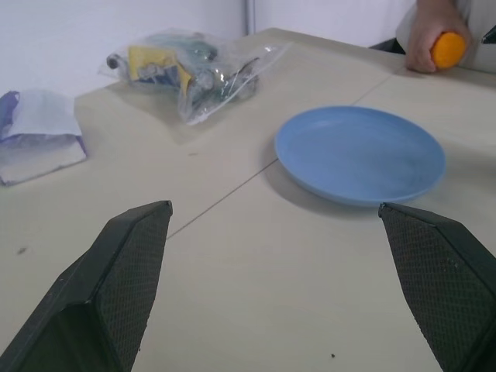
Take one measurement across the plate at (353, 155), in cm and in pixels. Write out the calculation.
Physical size ≈ 18.4 cm
Opposite edges: (274, 147), (445, 165)
Apparent size = sqrt((445 - 274)^2 + (165 - 147)^2) = 172 px
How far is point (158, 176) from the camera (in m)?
0.367
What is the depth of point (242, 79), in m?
0.477
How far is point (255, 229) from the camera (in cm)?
29.6
